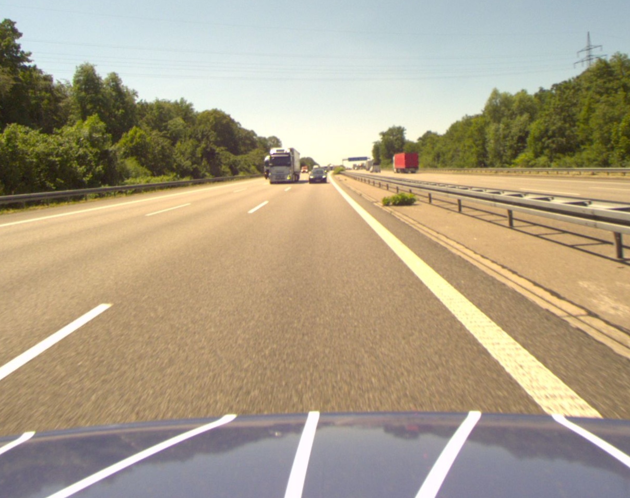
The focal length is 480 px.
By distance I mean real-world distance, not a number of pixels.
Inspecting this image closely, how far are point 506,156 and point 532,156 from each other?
715 cm

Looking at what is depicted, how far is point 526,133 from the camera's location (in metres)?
58.1

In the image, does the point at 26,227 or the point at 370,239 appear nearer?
the point at 370,239

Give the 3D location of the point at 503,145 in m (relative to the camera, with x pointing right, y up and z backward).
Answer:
(25.01, 13.95, -61.86)

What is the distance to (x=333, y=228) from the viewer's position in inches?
505

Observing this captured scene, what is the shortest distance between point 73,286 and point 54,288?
9.9 inches

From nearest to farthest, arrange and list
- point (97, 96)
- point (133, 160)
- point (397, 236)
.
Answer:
point (397, 236)
point (133, 160)
point (97, 96)

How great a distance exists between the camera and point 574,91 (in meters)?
50.3

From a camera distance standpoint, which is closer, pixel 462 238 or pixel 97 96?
pixel 462 238

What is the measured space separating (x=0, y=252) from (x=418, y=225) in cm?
1012

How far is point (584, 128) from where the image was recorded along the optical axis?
44234 millimetres

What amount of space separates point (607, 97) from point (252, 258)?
144 ft

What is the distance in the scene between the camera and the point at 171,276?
7.75 meters

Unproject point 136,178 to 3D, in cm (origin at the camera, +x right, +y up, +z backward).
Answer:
(-1487, 595, -3895)

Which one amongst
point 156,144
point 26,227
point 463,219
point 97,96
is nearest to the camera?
point 463,219

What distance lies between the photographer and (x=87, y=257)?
380 inches

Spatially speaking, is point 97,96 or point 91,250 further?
point 97,96

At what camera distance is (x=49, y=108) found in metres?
73.8

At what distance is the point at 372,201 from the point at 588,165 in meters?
30.9

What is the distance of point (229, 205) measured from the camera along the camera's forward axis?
21799 millimetres

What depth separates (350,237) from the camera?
11.2 m

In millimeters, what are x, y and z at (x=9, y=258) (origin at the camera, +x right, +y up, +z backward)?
(-6197, -148, -9739)

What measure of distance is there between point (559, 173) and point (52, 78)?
248 feet
